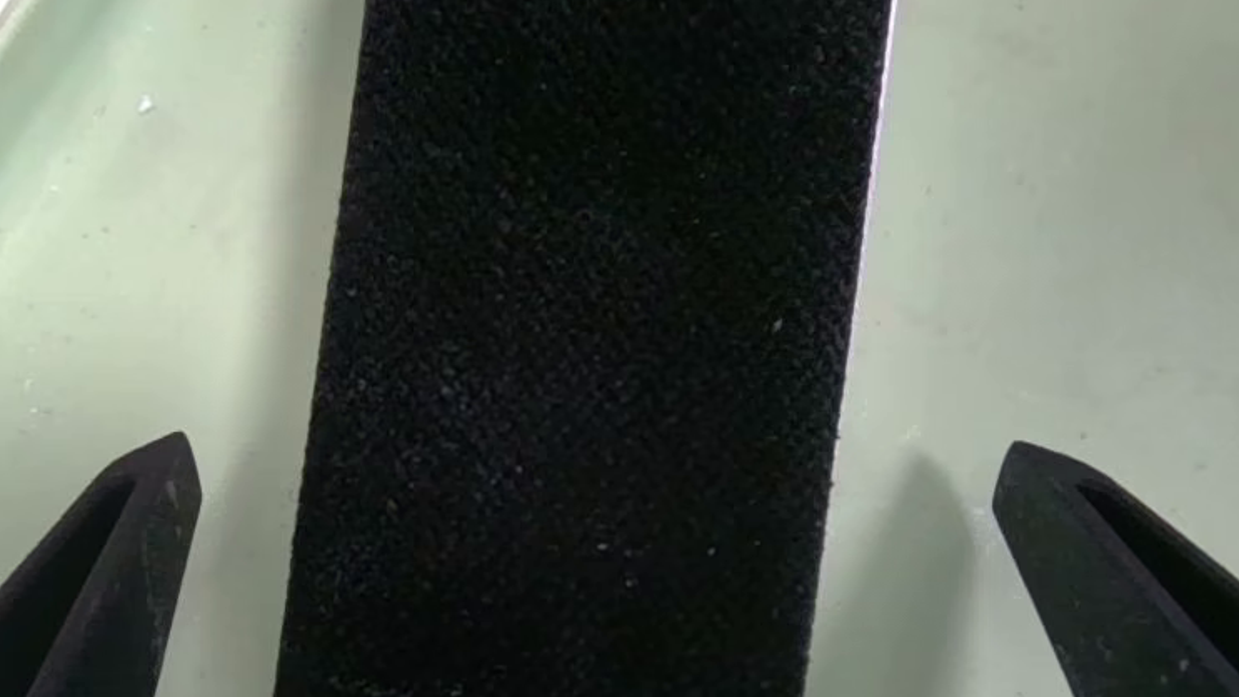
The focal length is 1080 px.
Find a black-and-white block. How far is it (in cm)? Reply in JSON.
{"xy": [571, 456], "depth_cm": 11.2}
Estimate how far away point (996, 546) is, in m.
0.139
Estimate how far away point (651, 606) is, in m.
0.112
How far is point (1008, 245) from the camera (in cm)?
14.0
